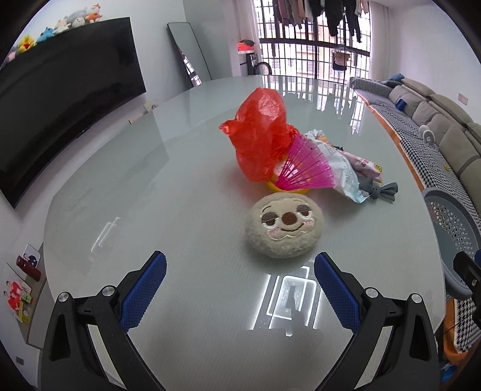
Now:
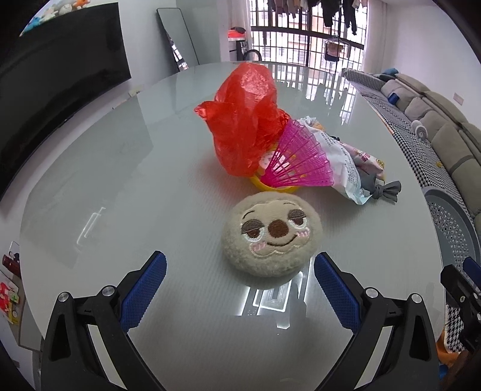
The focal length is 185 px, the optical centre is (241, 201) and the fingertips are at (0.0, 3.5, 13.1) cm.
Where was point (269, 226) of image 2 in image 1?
[282, 217]
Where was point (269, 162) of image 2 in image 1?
[282, 170]
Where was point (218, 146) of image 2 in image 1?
[240, 157]
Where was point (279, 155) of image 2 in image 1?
[289, 164]
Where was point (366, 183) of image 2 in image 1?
[364, 185]
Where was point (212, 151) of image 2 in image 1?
[234, 162]
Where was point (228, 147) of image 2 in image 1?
[248, 158]
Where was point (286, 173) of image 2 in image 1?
[295, 179]
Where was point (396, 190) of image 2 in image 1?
[393, 191]
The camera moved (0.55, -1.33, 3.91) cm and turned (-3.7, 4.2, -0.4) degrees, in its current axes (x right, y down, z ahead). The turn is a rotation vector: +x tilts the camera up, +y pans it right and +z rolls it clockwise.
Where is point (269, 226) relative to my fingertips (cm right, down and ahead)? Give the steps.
Match in image 1: (282, 217)
Lens distortion: small
With the camera's turn undone = (282, 217) rotated by (3.7, -4.2, 0.4) degrees = (268, 205)
Shift in y = 205 - 226 = -21 px
Pixels from centre = 205 - 201 = 4 px
Depth = (focal length * move down - pixels from centre * move ahead) / shift = (185 * (-1.33) - 4 * 3.91) / (-21) = (-246.05 - 15.64) / (-21) = -261.69 / (-21) = 12.5 cm
Right of the camera = (x - centre x) * depth / focal length = (269 - 241) * 12.5 / 185 = 1.9 cm
Down from the camera = (y - centre y) * depth / focal length = (226 - 201) * 12.5 / 185 = 1.7 cm
From the fingertips = (right, down, depth) - fingertips = (1.9, 1.7, 12.5) - (0.0, 3.5, 13.1) = (1.9, -1.8, -0.6) cm
Is that point where the fingertips would close? no
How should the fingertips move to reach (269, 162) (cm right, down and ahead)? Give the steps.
Match in image 1: (282, 170)
Lens distortion: small
With the camera's turn undone = (282, 170) rotated by (3.7, -4.2, 0.4) degrees = (269, 158)
Shift in y = 158 - 162 = -4 px, too small to triangulate
Estimated depth ~ 17.0 cm
Right of the camera ~ 2.7 cm
Down from the camera ~ -3.7 cm
From the fingertips = (right, down, depth) - fingertips = (2.7, -3.7, 17.0) - (0.0, 3.5, 13.1) = (2.7, -7.2, 3.9) cm
Is that point where the fingertips would close? no
